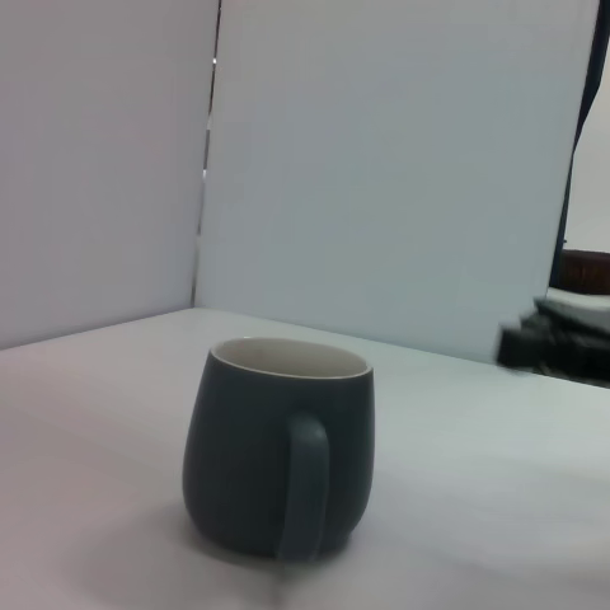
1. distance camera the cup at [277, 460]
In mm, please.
382 millimeters
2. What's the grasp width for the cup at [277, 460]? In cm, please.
9.9 centimeters
